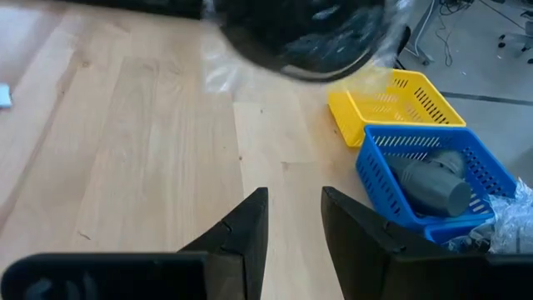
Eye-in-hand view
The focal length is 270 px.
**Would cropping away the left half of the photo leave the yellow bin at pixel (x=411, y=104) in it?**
yes

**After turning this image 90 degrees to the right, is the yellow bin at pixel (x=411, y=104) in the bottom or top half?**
bottom

